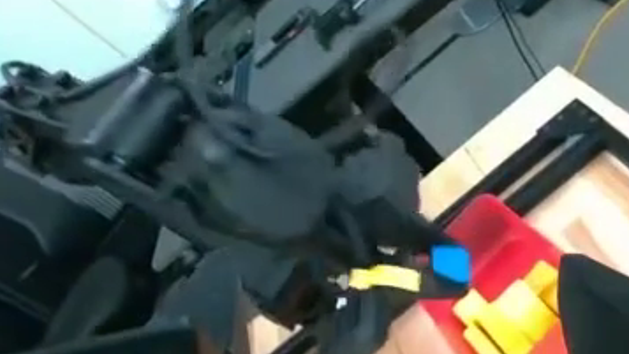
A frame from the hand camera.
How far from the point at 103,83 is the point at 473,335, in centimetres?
35.1 centimetres.
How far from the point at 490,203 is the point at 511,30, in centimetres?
210.4 centimetres.
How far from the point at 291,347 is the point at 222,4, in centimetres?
257.4 centimetres.
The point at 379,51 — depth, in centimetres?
90.2 centimetres.
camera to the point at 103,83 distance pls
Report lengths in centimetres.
40.8 centimetres.
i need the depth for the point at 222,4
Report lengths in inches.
119.1 inches.
